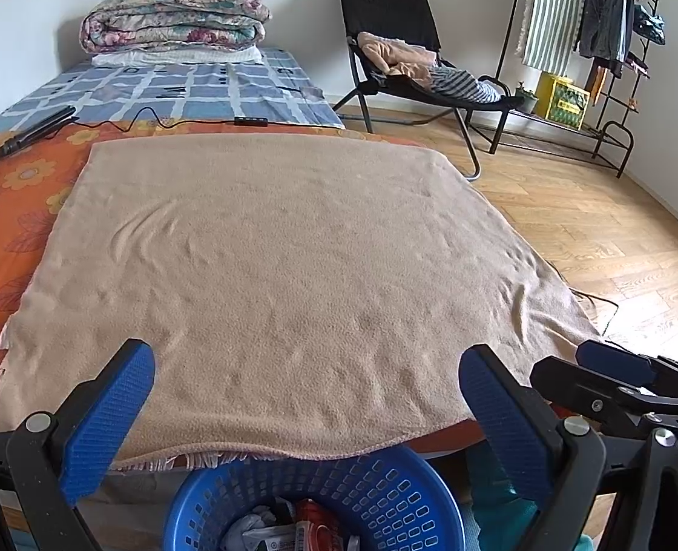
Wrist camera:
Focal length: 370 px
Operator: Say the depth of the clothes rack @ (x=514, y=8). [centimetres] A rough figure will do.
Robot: 145cm
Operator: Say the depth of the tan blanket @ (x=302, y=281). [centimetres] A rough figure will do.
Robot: 38cm
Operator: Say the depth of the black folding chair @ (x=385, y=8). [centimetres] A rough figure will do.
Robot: 149cm
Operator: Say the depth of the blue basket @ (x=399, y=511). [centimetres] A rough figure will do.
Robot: 35cm
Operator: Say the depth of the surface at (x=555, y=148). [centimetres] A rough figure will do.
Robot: 226cm
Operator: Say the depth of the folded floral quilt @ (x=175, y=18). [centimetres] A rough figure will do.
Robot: 104cm
